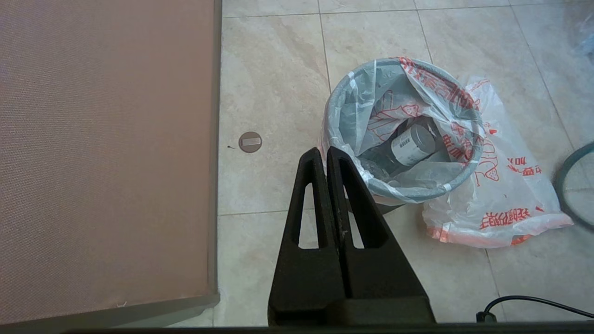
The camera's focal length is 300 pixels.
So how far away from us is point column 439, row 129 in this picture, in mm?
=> 515 mm.
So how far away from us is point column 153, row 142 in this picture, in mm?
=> 466 mm.
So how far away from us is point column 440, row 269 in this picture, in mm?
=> 676 mm.
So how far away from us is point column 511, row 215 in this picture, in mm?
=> 636 mm.
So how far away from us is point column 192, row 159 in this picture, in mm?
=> 581 mm.
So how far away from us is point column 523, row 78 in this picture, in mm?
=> 856 mm.
